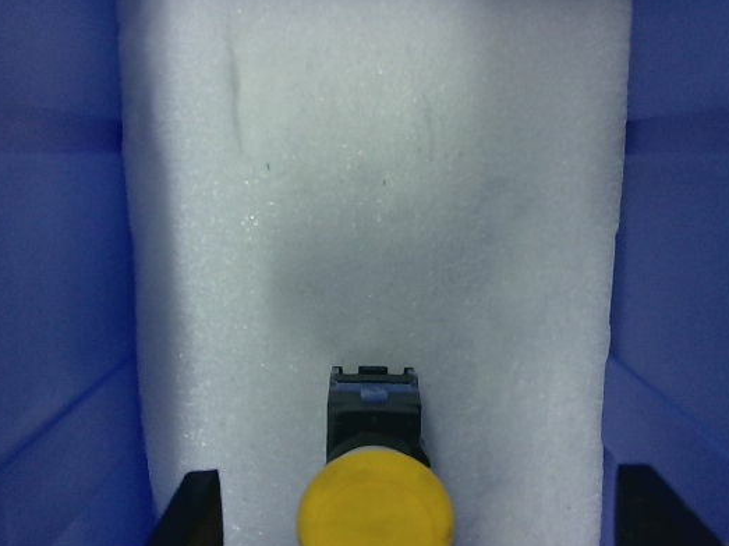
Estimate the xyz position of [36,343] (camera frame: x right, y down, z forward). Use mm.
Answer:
(-85, 18, 169)

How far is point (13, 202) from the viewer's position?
0.520 ft

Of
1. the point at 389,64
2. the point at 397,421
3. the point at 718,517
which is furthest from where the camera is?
the point at 389,64

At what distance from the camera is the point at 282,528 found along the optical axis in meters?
0.238

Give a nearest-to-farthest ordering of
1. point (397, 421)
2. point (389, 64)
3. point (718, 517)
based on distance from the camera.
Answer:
1. point (718, 517)
2. point (397, 421)
3. point (389, 64)

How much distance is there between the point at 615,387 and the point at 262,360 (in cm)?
12.2

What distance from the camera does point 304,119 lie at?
0.709 ft

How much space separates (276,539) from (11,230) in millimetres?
145

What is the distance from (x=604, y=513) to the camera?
238mm

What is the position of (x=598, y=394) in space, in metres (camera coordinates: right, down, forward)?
(0.083, 0.043, 0.232)

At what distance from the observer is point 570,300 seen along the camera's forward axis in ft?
0.740

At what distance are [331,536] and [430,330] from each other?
3.46 inches

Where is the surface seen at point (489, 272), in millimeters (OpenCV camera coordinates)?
(43, 0, 224)

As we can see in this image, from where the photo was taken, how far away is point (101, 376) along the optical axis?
205 mm

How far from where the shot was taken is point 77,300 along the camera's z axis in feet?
0.626

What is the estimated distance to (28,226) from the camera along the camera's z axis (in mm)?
165

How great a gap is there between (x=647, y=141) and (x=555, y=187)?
0.032 metres

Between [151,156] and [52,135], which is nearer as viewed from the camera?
[52,135]

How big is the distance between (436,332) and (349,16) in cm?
11.1

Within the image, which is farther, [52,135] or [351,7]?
[351,7]

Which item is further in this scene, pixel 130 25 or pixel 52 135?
pixel 130 25

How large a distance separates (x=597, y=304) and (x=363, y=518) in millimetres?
117

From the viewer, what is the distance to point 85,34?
19.3 cm
